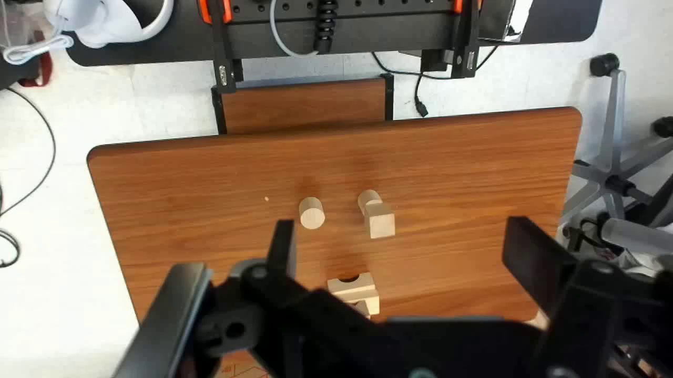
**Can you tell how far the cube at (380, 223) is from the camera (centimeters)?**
43.8 centimeters

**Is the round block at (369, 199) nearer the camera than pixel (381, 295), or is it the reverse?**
the round block at (369, 199)

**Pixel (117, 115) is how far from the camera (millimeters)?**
1131 millimeters

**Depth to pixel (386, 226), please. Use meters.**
0.441 meters

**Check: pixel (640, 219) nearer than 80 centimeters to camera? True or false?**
false

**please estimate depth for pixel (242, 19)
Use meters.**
0.425 meters

